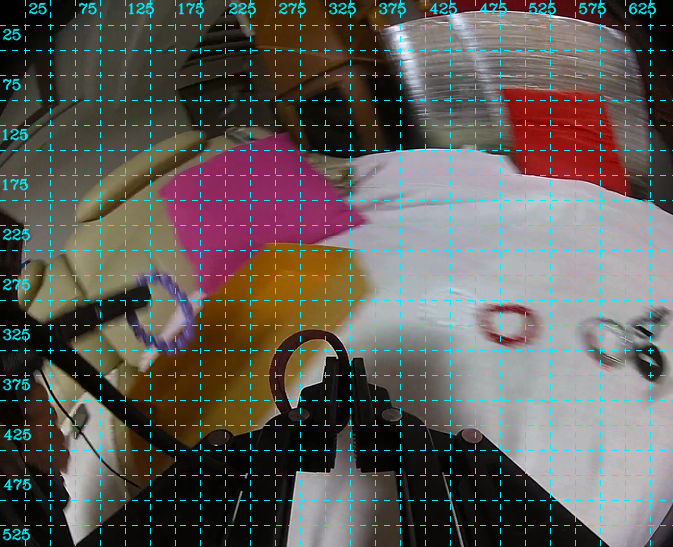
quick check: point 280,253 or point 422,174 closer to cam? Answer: point 280,253
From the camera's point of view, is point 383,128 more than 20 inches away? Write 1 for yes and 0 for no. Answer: 1
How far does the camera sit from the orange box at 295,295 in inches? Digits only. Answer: 15.1
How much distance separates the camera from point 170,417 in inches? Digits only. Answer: 11.2
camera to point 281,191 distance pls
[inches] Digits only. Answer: 20.2
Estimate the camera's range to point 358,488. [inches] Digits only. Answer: 6.3
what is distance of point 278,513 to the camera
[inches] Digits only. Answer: 1.5
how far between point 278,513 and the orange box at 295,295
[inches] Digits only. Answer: 13.9
